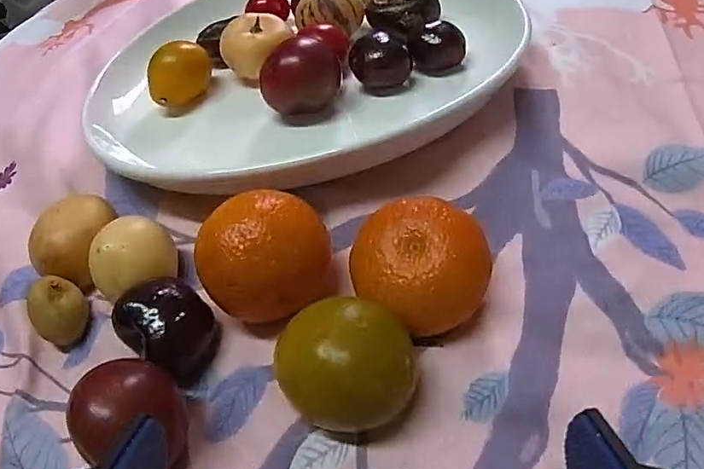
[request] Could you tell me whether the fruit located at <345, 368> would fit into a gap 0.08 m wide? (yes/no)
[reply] Yes.
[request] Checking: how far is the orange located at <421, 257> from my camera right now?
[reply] 0.157 m.
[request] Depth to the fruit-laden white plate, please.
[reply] 0.252 m.
